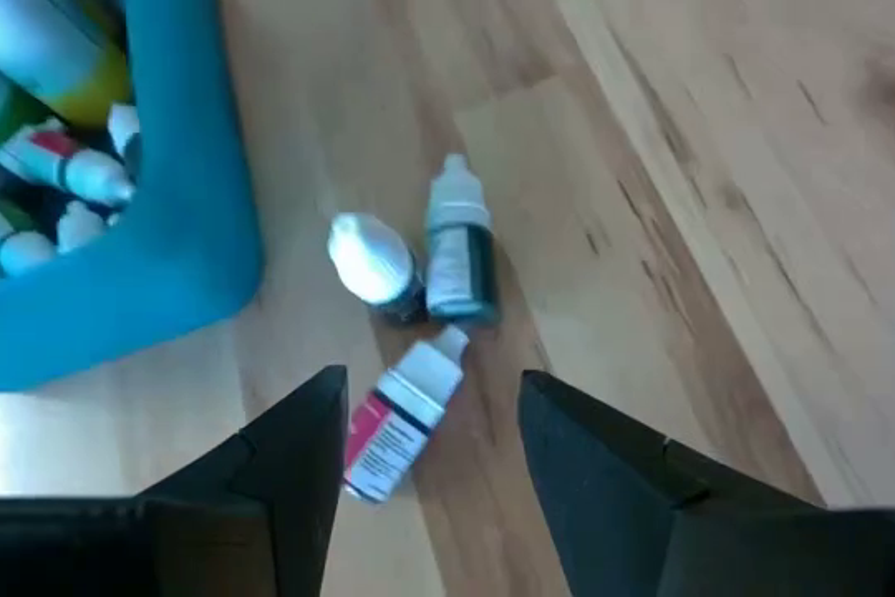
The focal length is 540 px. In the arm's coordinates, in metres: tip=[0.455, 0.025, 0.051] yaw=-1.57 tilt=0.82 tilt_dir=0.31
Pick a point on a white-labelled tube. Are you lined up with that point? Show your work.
White-labelled tube: pixel (395, 433)
Where the gripper would land if lowered vertically: (476, 428)
Error right in the image ~ -0.017 m
Error up in the image ~ -0.003 m
Image right, in the arm's axes = (cos(yaw), sin(yaw)) = (cos(-1.57), sin(-1.57)) = (0.001, -1.000)
Image up, in the arm's axes = (-sin(yaw), cos(yaw)) = (1.000, 0.001)
Move = error right * image right + error up * image up = -0.017 * (0.001, -1.000) + (-0.003) * (1.000, 0.001) = (-0.003, 0.017) m
New position = tip + move = (0.455, 0.025) + (-0.003, 0.017) = (0.452, 0.042) m
Distance to move = sqrt((-0.003)**2 + 0.017**2) = 0.017 m
Lined up (within 0.02 m)? 0.017 < 0.02, so yes
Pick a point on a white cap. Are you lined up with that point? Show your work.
White cap: pixel (370, 264)
Where the gripper would land if lowered vertically: (476, 428)
Error right in the image ~ -0.016 m
Error up in the image ~ 0.033 m
Image right, in the arm's axes = (cos(yaw), sin(yaw)) = (cos(-1.57), sin(-1.57)) = (0.001, -1.000)
Image up, in the arm's axes = (-sin(yaw), cos(yaw)) = (1.000, 0.001)
Move = error right * image right + error up * image up = -0.016 * (0.001, -1.000) + 0.033 * (1.000, 0.001) = (0.033, 0.016) m
New position = tip + move = (0.455, 0.025) + (0.033, 0.016) = (0.488, 0.041) m
Distance to move = sqrt(0.033**2 + 0.016**2) = 0.037 m
Lined up (within 0.02 m)? 0.037 >= 0.02, so no
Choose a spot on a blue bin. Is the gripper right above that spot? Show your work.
Blue bin: pixel (176, 249)
Where the gripper would land if lowered vertically: (476, 428)
Error right in the image ~ -0.066 m
Error up in the image ~ 0.042 m
Image right, in the arm's axes = (cos(yaw), sin(yaw)) = (cos(-1.57), sin(-1.57)) = (0.001, -1.000)
Image up, in the arm's axes = (-sin(yaw), cos(yaw)) = (1.000, 0.001)
Move = error right * image right + error up * image up = -0.066 * (0.001, -1.000) + 0.042 * (1.000, 0.001) = (0.042, 0.066) m
New position = tip + move = (0.455, 0.025) + (0.042, 0.066) = (0.497, 0.091) m
Distance to move = sqrt(0.042**2 + 0.066**2) = 0.078 m
Lined up (within 0.02 m)? 0.078 >= 0.02, so no
